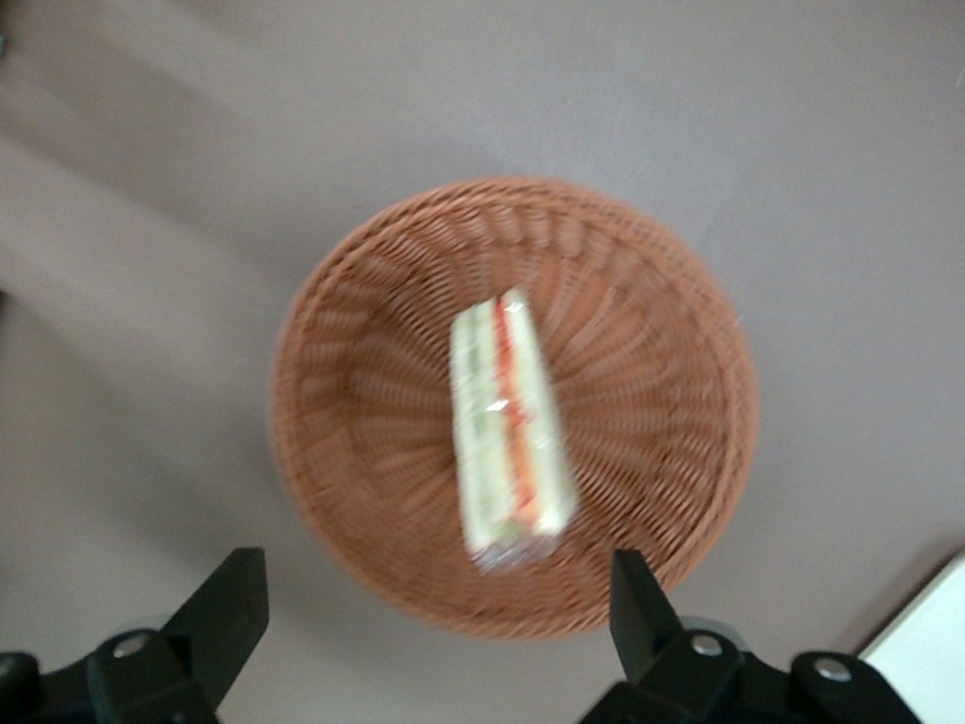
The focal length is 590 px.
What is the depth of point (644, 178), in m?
0.37
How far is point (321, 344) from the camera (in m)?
0.37
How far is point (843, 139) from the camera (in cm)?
35.2
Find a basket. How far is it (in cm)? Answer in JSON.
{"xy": [346, 346], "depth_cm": 38.6}
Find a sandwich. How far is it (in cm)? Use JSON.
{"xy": [510, 438], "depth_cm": 30.3}
